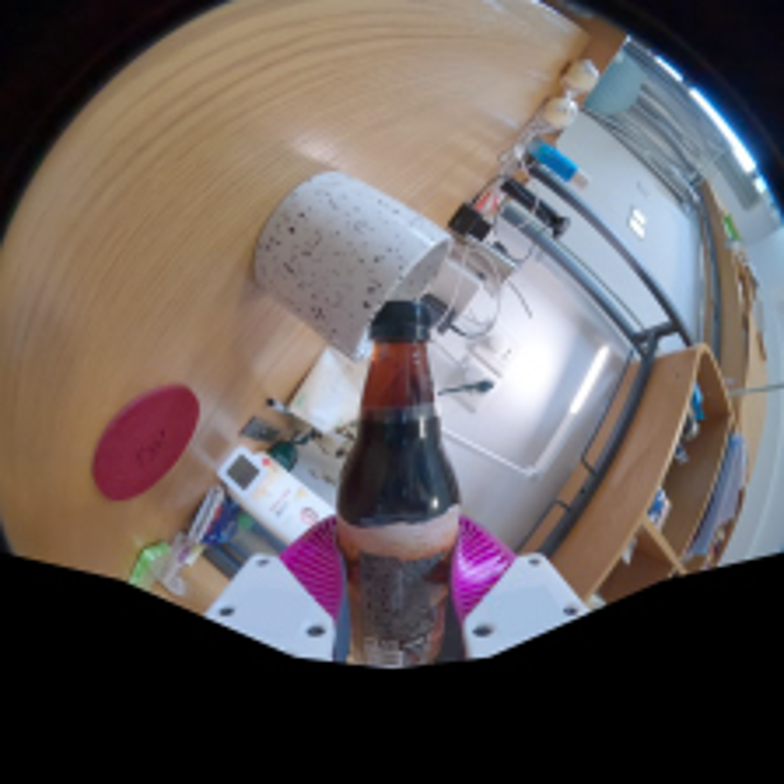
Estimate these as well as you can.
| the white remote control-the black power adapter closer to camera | the white remote control |
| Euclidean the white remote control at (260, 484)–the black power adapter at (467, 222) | 0.455 meters |
